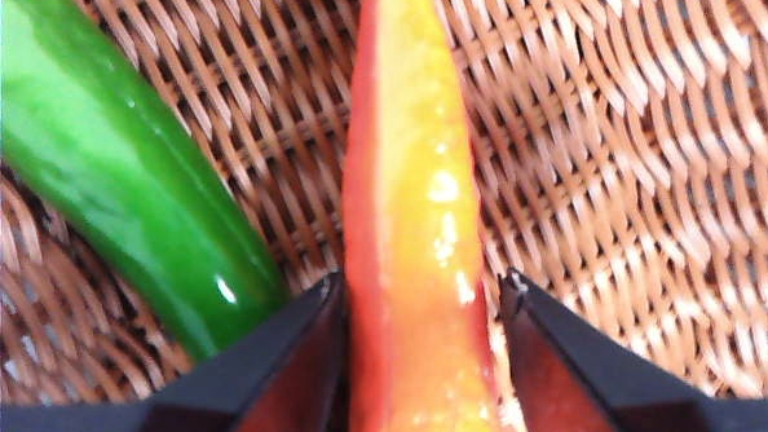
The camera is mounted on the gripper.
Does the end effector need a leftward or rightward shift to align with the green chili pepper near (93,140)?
left

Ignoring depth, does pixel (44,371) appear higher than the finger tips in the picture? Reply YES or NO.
NO

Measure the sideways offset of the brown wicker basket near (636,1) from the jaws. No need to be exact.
right: 0.05 m

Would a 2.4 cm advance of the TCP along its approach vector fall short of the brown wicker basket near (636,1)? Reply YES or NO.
YES

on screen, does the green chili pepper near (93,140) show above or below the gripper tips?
above

